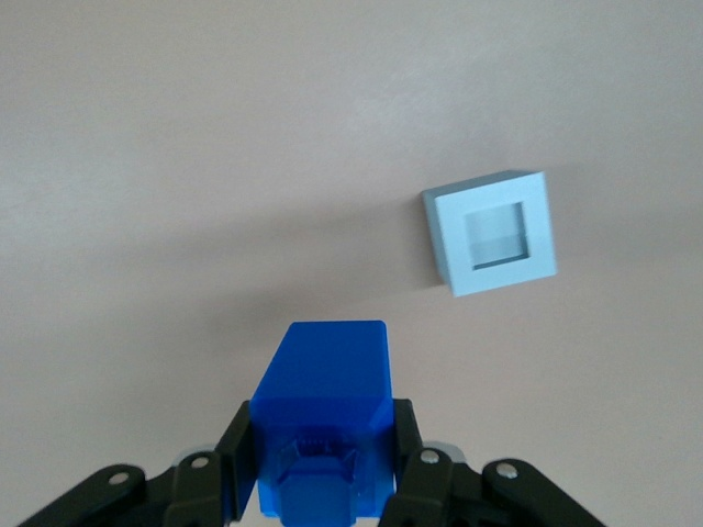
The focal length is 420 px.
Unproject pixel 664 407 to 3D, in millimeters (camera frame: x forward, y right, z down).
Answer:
(487, 357, 167)

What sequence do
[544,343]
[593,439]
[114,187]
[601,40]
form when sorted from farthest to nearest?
1. [593,439]
2. [544,343]
3. [114,187]
4. [601,40]

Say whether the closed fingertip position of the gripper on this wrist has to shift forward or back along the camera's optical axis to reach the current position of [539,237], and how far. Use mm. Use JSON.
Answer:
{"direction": "forward", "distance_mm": 204}

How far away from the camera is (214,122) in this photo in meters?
0.415

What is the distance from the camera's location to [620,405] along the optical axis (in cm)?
48.6

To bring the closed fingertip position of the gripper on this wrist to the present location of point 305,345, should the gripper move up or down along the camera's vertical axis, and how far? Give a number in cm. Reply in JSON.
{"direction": "up", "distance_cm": 2.1}

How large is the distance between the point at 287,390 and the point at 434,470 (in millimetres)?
54

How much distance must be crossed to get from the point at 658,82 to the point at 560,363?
11.88 inches

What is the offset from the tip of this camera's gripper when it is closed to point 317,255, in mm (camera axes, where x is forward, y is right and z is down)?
(291, -31, -63)

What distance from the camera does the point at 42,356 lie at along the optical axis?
478 millimetres

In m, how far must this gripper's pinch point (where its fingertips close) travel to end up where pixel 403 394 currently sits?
0.350

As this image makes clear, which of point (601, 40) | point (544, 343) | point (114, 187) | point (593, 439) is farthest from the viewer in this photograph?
point (593, 439)

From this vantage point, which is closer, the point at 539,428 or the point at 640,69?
the point at 640,69

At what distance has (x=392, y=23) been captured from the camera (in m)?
0.392

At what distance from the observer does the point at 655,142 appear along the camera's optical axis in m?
0.415

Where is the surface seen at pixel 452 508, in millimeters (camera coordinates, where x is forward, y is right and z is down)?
(80, 18, 47)

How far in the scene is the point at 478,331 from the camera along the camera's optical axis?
46.5 cm

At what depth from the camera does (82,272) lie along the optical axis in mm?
454

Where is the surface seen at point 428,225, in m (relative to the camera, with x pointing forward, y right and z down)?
(0.438, 0.075, -0.040)

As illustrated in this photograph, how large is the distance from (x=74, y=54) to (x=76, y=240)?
184 mm

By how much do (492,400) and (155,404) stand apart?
392mm

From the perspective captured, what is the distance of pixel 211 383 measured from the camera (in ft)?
1.590

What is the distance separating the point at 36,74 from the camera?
15.96 inches

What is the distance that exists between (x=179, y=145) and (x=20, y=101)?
0.520ft

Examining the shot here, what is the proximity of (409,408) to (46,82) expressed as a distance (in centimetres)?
47.3

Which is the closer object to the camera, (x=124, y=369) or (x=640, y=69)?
(x=640, y=69)

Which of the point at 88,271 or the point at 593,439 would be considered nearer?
the point at 88,271
